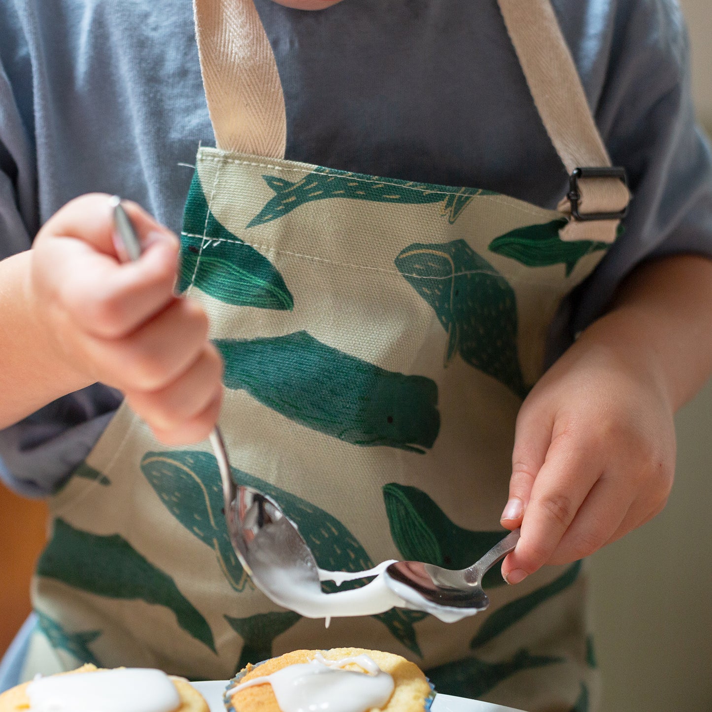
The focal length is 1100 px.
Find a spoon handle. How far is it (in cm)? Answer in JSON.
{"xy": [134, 255], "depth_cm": 42.2}
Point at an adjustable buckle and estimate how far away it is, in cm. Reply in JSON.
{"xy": [594, 174], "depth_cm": 61.9}
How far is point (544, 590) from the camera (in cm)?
66.2
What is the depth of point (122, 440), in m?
0.615
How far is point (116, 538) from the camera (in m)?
0.630
